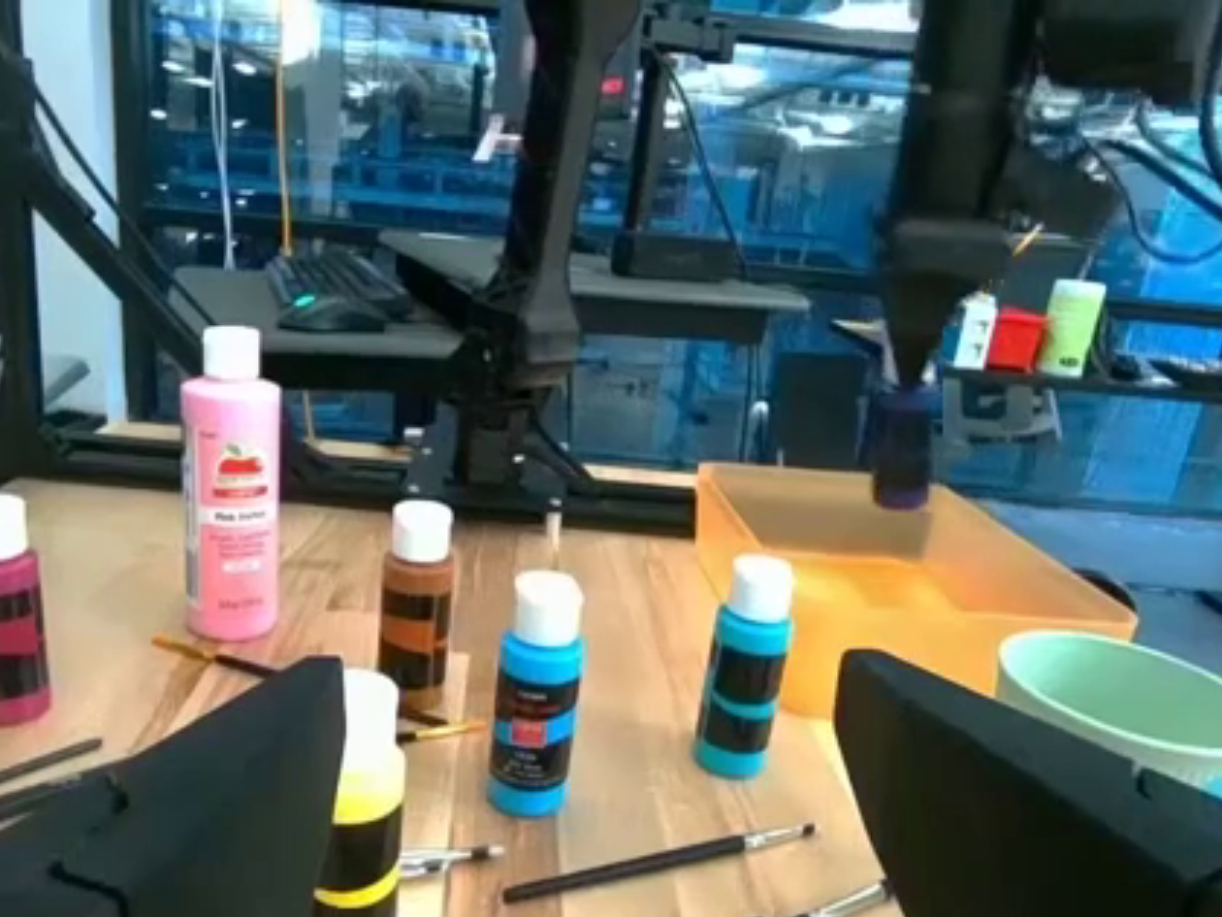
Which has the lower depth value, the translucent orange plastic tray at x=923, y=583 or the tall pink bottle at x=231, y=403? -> tall pink bottle
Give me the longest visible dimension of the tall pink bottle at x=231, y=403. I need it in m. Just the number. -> 0.163
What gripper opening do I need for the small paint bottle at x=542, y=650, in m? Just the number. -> 0.031
